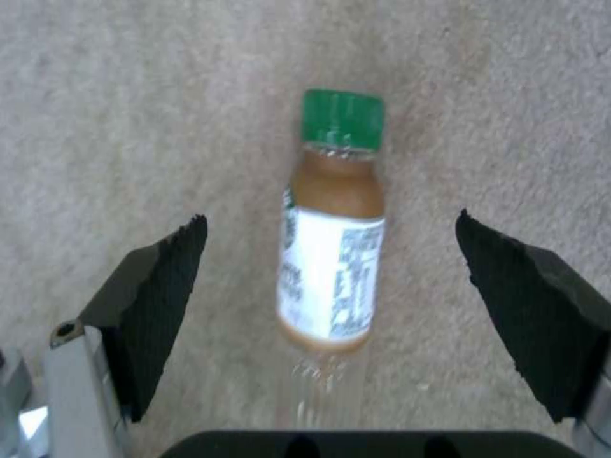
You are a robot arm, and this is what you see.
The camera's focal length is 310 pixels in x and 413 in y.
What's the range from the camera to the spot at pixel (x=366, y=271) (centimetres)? 14.6 cm
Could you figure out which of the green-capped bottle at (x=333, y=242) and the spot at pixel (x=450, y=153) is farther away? the spot at pixel (x=450, y=153)
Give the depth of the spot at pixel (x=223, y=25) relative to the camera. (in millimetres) 185 mm
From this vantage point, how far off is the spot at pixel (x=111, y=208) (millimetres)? 230 mm
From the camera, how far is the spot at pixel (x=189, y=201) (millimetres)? 213 mm
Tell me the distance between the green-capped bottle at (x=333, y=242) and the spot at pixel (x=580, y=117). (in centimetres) 13.2 cm
